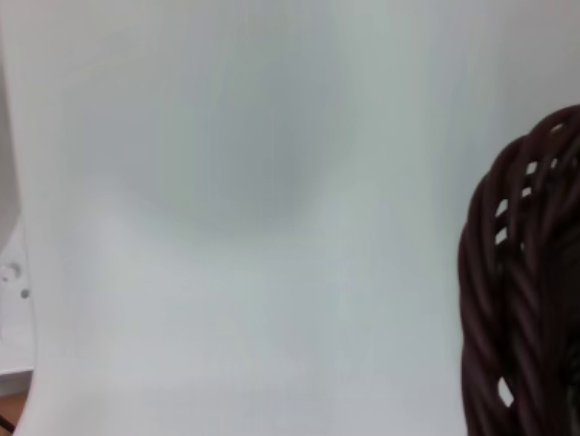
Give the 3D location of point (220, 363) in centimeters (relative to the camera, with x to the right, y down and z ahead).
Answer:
(-2.2, 4.6, 28.1)

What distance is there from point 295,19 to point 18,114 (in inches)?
3.83

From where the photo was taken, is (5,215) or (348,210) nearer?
(348,210)

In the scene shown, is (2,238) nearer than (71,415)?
No

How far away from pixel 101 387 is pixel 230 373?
0.137 feet

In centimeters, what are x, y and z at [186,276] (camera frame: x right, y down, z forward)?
(-3.3, 1.9, 28.4)

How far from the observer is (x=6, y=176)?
76.5 cm

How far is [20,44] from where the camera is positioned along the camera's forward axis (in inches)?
11.68

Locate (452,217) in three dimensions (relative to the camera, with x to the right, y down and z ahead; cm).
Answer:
(5.1, 0.0, 27.1)

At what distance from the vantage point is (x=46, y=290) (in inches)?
11.44

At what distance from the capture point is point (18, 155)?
11.61 inches

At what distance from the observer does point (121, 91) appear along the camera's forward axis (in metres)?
0.29

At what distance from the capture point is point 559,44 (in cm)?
26.9

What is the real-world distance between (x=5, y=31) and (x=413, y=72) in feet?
0.45

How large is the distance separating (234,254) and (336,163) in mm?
44

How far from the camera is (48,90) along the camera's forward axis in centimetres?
29.4

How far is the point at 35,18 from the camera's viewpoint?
29.6 centimetres

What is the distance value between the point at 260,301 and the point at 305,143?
0.171 feet

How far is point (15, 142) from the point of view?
11.64 inches

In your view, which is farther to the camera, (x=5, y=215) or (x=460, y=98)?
(x=5, y=215)

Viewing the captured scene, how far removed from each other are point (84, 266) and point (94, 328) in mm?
20
